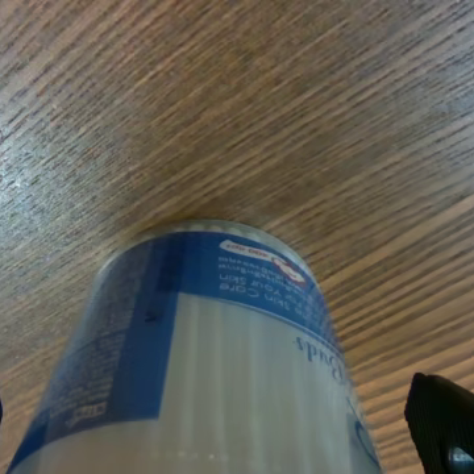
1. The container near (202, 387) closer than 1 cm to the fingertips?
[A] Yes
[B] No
B
